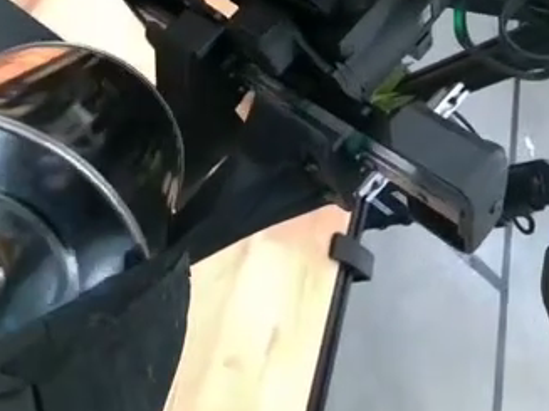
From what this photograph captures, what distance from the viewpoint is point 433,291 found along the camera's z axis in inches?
80.06

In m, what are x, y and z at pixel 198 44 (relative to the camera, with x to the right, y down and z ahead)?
(-0.026, -0.057, 0.193)

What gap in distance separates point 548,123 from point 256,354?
308.9cm

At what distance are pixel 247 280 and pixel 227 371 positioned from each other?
0.230ft

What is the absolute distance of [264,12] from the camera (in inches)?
7.08

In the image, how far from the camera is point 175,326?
9.9 centimetres

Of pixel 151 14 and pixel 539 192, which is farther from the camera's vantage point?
pixel 539 192

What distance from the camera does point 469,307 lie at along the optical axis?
85.92 inches

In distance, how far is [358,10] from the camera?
0.557ft

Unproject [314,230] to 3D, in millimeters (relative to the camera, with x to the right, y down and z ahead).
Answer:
(38, 23, 503)

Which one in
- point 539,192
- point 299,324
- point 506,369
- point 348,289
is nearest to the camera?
point 299,324

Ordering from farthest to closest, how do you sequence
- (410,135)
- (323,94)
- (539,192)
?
(539,192) → (323,94) → (410,135)

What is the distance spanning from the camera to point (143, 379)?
3.44 inches

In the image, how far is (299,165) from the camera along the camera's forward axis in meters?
0.182

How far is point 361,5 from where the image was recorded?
169 millimetres

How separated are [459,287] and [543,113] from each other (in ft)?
4.703

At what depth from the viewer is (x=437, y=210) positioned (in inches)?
6.53

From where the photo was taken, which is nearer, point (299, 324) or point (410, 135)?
point (410, 135)

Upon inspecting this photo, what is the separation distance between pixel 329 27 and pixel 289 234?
1.043ft

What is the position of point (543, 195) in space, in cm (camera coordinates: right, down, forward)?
(33.4, -1.2, 64.8)

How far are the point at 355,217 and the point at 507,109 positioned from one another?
8.030 ft

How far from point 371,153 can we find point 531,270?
2.796m

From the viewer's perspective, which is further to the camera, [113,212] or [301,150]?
[301,150]
